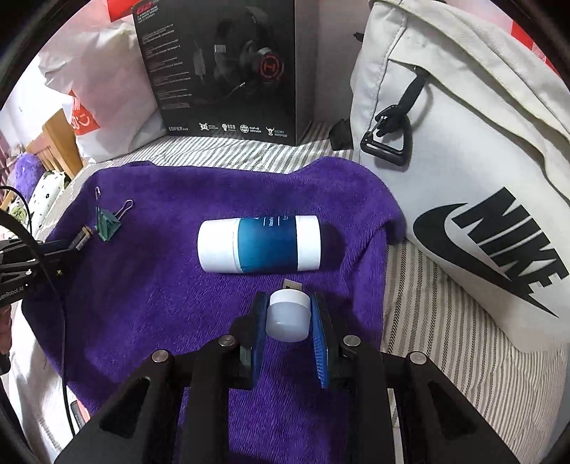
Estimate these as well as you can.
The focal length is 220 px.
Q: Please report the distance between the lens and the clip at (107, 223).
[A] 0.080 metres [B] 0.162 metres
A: [B]
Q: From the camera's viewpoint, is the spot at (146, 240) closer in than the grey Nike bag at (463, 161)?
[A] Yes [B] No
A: [B]
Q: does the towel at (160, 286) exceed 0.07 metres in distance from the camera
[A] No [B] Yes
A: [B]
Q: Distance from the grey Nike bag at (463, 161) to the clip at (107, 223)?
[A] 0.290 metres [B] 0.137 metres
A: [A]
